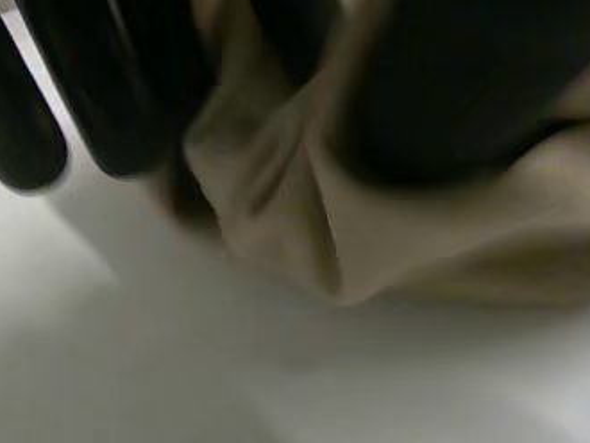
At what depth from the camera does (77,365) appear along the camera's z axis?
162 millimetres

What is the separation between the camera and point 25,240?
21.4 cm

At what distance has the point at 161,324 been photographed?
170 millimetres

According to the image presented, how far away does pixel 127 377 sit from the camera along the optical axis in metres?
0.156

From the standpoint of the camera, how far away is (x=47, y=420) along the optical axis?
0.485 feet
